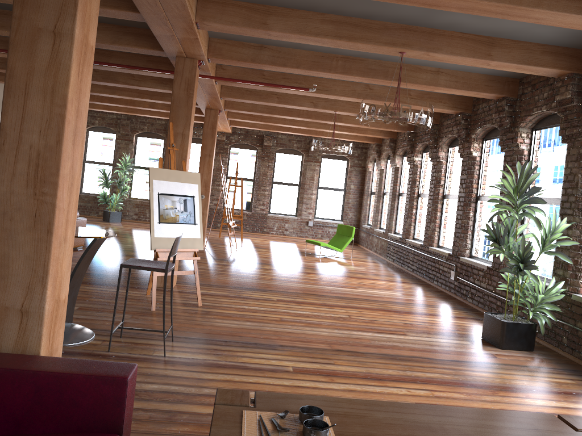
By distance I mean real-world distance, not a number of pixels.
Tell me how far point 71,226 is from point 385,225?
1186 cm

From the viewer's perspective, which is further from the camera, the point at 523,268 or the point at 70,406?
the point at 523,268

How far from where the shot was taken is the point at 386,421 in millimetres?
2089

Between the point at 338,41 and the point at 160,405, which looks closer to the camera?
the point at 160,405

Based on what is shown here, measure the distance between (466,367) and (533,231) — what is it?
9.04ft

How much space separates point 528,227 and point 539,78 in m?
1.98

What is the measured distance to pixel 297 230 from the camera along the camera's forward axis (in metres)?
16.1

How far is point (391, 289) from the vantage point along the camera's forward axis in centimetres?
851

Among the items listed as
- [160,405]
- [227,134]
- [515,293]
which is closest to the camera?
[160,405]

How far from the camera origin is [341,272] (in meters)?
9.82

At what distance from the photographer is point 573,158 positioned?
5.74 m

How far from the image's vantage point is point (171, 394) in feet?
11.2

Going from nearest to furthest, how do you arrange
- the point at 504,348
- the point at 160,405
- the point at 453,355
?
1. the point at 160,405
2. the point at 453,355
3. the point at 504,348

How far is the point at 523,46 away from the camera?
5.54 metres

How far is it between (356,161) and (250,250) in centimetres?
593

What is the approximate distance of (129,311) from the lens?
5348mm

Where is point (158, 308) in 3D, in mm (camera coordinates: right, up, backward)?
(-1475, -1272, -5621)

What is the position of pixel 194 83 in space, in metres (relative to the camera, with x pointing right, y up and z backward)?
(-1.28, 1.48, -6.70)

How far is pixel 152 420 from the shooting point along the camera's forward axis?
301 cm

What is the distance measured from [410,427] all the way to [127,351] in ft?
9.20

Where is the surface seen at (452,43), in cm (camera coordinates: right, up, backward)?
(175, 164, -547)

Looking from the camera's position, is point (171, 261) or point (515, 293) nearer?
point (515, 293)

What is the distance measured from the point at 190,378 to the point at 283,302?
2.96 metres
